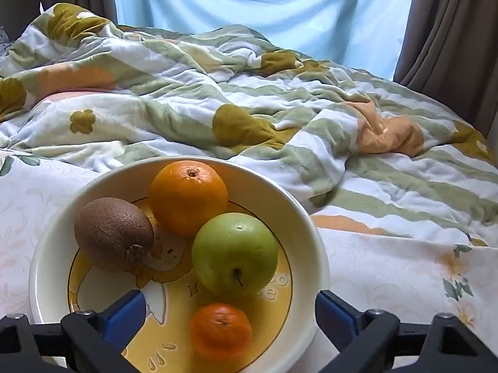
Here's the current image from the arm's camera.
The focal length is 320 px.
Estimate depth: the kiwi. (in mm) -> That's 195 millimetres.
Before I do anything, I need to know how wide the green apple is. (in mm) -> That'd be about 53 millimetres.
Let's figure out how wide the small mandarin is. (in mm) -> Around 35 millimetres across.
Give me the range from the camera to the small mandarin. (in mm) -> I'd estimate 166 millimetres.
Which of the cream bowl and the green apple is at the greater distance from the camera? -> The cream bowl, I'd say.
